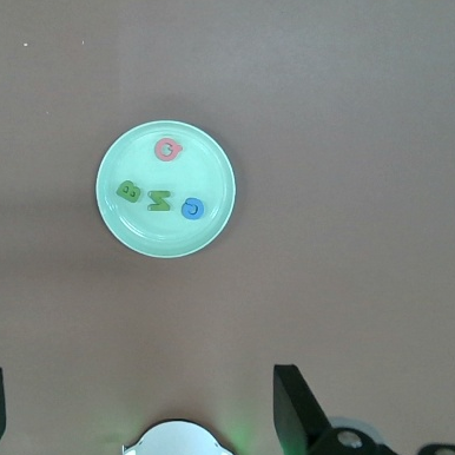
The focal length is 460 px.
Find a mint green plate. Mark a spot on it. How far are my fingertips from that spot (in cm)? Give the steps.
Where the fingertips would meet: at (138, 374), depth ≈ 16.4 cm
Mint green plate: at (164, 183), depth ≈ 67.0 cm
Forward = object depth - fingertip depth = 67.0 - 16.4 = 50.6 cm
Right of the fingertips ≈ 0.5 cm
Down from the fingertips ≈ -9.6 cm
Total distance = sqrt(forward^2 + right^2 + down^2) = sqrt(50.6^2 + 0.5^2 + (-9.6)^2) = 51.5 cm
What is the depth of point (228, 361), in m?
0.727
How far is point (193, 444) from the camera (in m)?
0.714
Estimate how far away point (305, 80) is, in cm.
63.7
